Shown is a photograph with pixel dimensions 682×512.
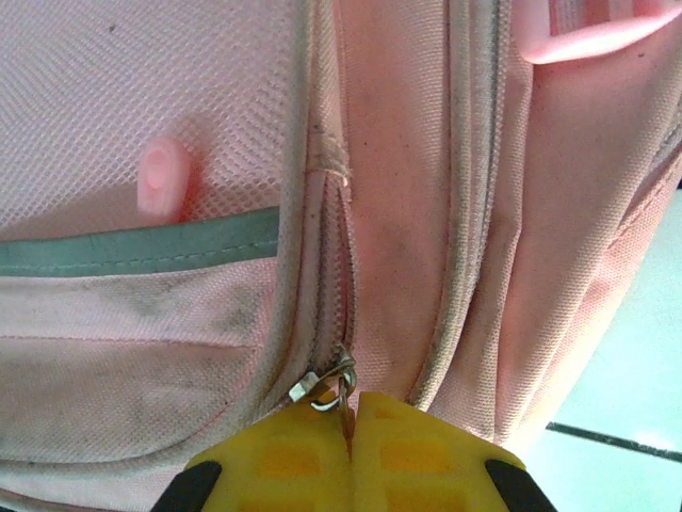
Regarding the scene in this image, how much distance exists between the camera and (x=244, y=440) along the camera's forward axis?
0.070 metres

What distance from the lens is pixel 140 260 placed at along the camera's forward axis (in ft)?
0.400

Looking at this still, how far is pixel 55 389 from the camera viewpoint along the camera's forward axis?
0.423 feet

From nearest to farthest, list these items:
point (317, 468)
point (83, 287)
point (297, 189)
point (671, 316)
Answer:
1. point (317, 468)
2. point (297, 189)
3. point (83, 287)
4. point (671, 316)

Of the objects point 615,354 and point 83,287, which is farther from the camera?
point 615,354

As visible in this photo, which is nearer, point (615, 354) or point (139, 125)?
point (139, 125)

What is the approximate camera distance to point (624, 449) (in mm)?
163

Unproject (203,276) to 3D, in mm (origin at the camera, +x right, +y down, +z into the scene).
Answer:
(-39, 5, 119)

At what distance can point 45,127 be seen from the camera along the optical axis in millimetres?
129

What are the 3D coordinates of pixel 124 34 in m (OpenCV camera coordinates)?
(-0.065, -0.067, 0.124)

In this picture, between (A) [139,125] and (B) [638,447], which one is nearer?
(A) [139,125]

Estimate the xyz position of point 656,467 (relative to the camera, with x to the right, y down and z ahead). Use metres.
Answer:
(0.120, 0.079, 0.159)

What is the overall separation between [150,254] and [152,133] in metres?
0.035

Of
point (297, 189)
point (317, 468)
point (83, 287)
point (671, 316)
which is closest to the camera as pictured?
point (317, 468)

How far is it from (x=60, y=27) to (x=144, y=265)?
7.9 centimetres

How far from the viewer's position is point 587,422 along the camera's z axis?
0.548ft

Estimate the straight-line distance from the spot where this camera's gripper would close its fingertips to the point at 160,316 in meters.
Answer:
0.066

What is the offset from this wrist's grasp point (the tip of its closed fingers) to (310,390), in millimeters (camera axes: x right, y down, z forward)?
(-9, -4, 4)

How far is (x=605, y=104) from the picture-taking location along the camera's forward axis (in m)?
0.117

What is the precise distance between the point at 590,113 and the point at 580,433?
126mm

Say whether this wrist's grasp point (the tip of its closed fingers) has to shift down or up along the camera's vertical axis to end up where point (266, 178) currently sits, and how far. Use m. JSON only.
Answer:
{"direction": "up", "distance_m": 0.057}

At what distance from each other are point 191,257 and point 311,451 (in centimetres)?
7.1

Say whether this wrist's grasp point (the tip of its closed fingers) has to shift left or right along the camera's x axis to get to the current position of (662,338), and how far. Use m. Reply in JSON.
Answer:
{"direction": "right", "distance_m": 0.114}

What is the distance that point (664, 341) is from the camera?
151mm

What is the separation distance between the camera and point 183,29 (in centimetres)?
12.0

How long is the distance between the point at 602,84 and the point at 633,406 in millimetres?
119
